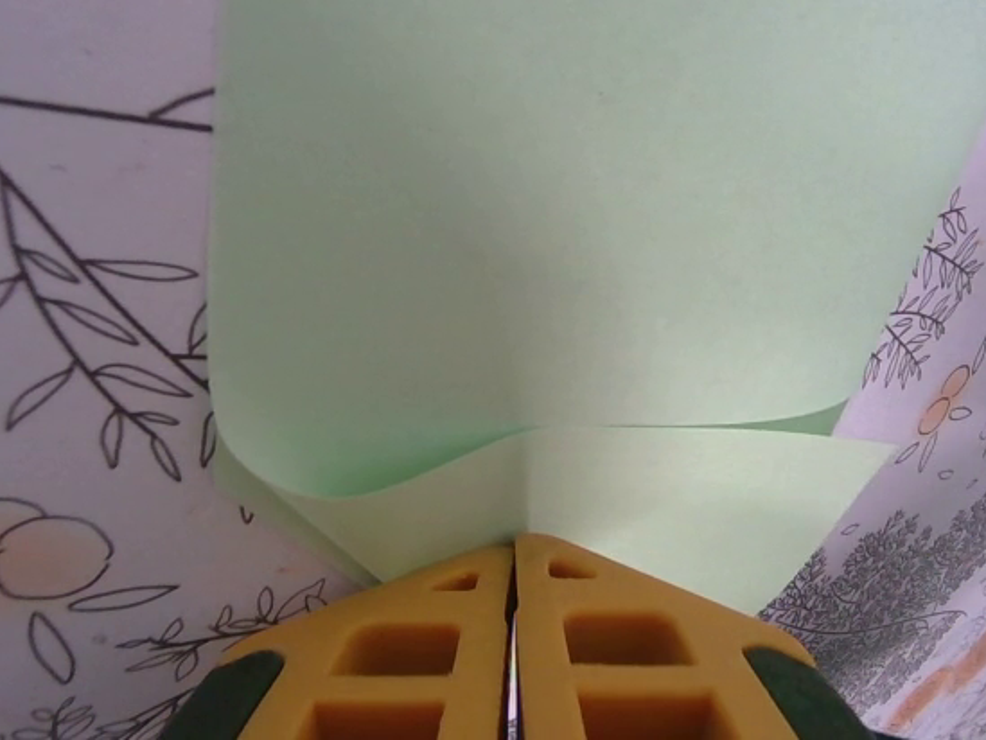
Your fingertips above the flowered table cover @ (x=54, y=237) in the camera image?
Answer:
No.
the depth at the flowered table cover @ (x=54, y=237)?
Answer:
Looking through the camera, the flowered table cover @ (x=54, y=237) is about 5.0 cm away.
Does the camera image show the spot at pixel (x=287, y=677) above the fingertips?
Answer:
No.
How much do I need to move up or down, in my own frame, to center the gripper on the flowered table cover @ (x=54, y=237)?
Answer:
Looking through the wrist camera, the vertical separation between the gripper's forward line and the flowered table cover @ (x=54, y=237) is 5.5 cm up.
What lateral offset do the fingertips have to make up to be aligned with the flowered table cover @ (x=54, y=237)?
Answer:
Measured sideways from the fingers, the position of the flowered table cover @ (x=54, y=237) is 3.3 cm to the left.
